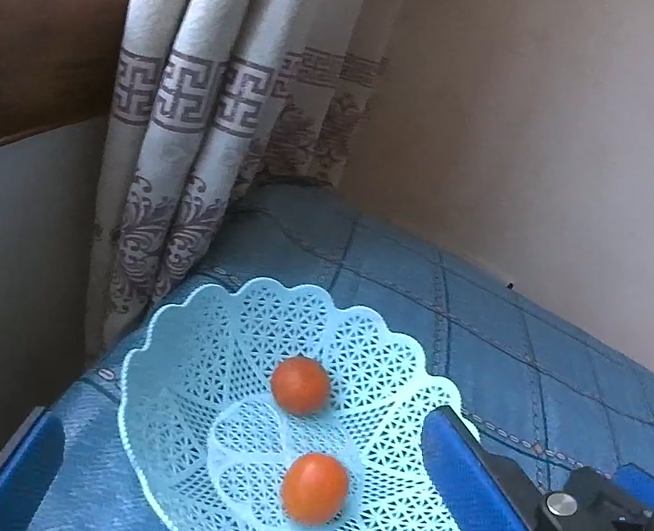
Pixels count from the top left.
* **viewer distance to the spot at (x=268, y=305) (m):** 0.31
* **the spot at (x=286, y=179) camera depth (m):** 0.60
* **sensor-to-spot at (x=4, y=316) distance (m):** 0.28
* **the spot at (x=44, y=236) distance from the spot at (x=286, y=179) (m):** 0.36
